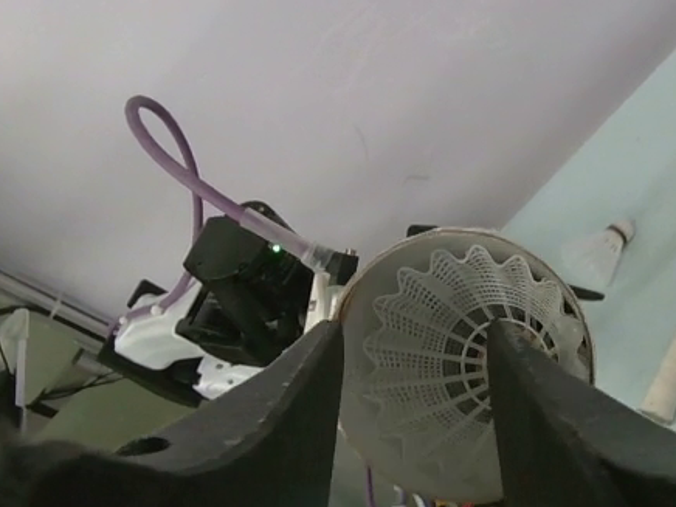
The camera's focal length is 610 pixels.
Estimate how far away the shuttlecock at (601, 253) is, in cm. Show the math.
Physical span ≈ 5.2 cm
Endpoints: (593, 235), (612, 276)
Apparent span = sqrt((612 - 593)^2 + (276 - 235)^2) = 45 px
Depth = focal length * physical span / apparent span = 610 * 5.2 / 45 = 70.5 cm
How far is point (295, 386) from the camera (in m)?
0.100
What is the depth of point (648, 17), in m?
0.818
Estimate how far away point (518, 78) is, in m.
0.806
